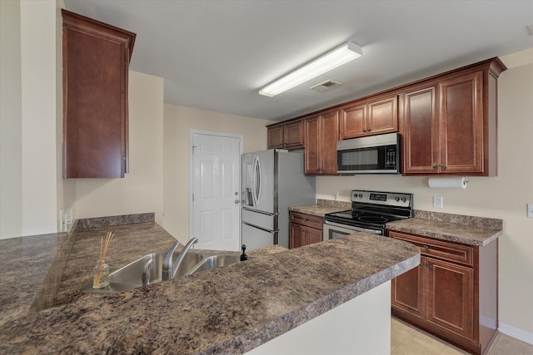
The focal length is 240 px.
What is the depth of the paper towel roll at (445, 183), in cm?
228.9
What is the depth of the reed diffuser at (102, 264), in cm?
110.8
